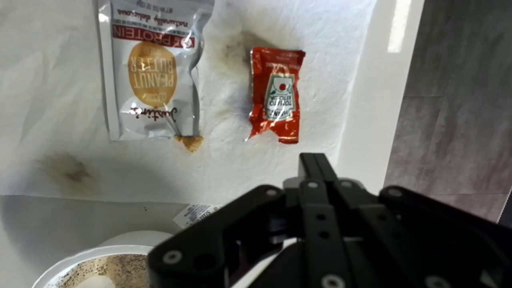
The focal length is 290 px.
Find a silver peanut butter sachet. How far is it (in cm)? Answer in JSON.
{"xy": [151, 76], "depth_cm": 19.8}
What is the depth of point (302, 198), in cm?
11.9
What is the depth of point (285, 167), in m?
0.238
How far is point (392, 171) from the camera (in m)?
1.261
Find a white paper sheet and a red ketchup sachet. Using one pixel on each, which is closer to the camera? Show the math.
White paper sheet: at (232, 172), depth ≈ 23.7 cm
Red ketchup sachet: at (275, 94), depth ≈ 20.1 cm
Comparison: 20.1 < 23.7
Closer to the camera: red ketchup sachet
